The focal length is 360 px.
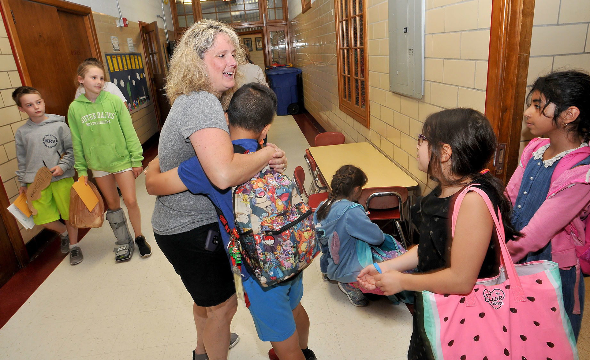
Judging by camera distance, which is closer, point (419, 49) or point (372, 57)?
point (419, 49)

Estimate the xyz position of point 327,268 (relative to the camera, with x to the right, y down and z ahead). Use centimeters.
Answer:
(20, 54, 221)

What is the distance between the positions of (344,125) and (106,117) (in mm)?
3041

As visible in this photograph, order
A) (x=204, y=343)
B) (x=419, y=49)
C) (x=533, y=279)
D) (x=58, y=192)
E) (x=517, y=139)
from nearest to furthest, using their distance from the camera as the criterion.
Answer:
(x=533, y=279)
(x=204, y=343)
(x=517, y=139)
(x=419, y=49)
(x=58, y=192)

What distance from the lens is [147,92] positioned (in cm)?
706

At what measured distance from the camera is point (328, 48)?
546cm

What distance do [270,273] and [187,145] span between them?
1.65ft

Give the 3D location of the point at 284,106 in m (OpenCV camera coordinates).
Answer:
(-0.26, -1.92, 9.38)

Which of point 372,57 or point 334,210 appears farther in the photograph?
point 372,57

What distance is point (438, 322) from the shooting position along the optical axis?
0.91 m

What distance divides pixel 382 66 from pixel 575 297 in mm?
2311

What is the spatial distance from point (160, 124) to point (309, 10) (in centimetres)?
379

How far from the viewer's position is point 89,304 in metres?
2.47

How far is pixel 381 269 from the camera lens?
1.19 meters

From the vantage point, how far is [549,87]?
1382 mm

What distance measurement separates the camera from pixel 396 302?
7.20 feet

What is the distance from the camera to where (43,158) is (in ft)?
9.31

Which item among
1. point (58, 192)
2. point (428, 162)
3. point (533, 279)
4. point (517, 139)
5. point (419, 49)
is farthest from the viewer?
point (58, 192)

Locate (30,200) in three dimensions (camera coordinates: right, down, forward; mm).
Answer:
(-1982, 152, 2699)

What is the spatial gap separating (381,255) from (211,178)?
52.3 inches

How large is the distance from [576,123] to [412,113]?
1.32 meters

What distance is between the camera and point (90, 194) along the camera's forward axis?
9.09 ft

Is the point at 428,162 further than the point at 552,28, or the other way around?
the point at 552,28
